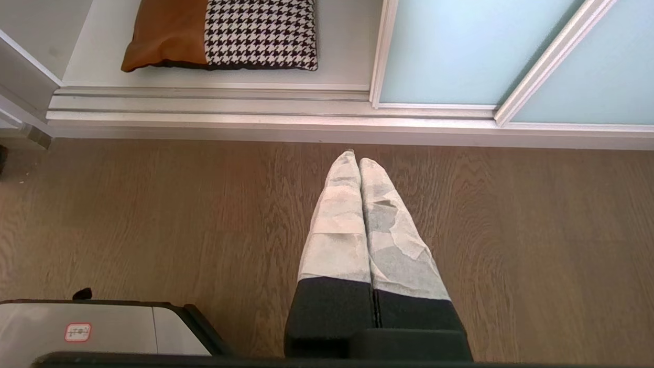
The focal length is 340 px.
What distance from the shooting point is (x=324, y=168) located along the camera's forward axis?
2.568 feet

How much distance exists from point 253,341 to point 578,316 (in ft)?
2.121

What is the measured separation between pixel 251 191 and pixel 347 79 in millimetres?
333

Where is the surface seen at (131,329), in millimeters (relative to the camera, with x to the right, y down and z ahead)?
(-250, 186, 426)

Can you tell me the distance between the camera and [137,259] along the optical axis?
0.707 m

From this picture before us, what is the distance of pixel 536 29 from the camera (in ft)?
1.741

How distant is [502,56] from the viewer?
0.589 metres

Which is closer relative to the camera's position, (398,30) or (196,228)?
(398,30)

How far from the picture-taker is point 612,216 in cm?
74.0

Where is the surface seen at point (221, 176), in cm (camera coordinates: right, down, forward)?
(-24.2, -1.8, 77.1)

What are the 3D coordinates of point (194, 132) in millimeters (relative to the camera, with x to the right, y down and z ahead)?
(-307, -120, 780)

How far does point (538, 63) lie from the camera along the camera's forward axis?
0.572 meters

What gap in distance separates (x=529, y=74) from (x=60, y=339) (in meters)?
0.822

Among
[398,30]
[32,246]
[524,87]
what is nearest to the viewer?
[398,30]

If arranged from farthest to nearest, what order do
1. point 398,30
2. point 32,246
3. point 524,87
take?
point 32,246, point 524,87, point 398,30

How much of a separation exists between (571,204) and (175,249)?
87.1 cm

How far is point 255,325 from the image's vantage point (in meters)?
0.660

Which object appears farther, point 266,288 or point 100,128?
point 100,128

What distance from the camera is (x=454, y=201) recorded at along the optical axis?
0.743m

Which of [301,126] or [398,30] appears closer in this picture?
[398,30]

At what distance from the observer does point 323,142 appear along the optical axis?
2.616ft

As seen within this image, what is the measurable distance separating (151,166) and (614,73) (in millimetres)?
946

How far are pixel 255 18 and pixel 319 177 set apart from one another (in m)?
0.363
